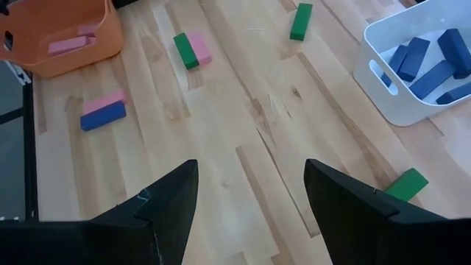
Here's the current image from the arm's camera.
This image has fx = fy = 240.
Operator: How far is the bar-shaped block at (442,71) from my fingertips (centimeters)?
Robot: 39.4 centimeters
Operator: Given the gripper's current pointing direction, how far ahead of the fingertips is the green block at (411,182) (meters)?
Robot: 0.162 meters
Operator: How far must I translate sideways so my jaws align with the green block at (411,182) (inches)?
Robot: right: 8.4 inches
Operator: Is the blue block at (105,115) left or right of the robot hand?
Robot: left
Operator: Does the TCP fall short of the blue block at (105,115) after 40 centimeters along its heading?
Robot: no
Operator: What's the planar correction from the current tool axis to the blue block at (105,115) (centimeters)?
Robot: left: 23.0 centimeters, down: 6.2 centimeters
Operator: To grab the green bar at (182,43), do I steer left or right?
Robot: left
